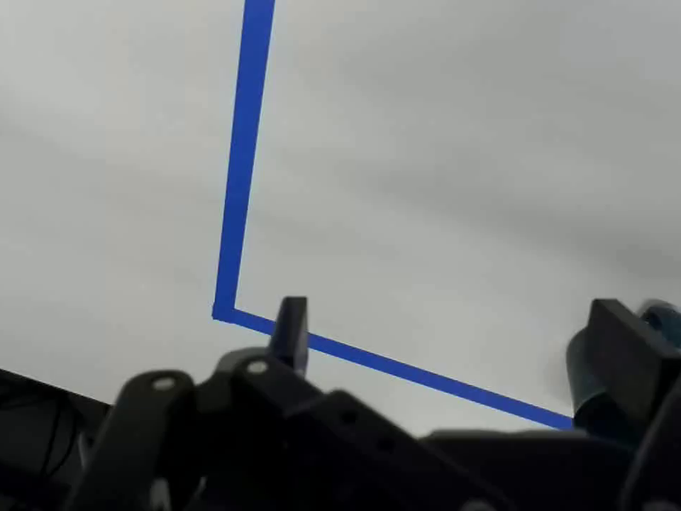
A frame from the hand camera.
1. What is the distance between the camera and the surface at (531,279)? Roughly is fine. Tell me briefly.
Around 48 centimetres.
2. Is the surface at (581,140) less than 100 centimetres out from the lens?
yep
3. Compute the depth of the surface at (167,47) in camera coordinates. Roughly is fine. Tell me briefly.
44 centimetres or so.
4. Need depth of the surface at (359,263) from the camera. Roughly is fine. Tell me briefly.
The depth is 51 centimetres.
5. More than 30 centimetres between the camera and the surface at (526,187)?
yep
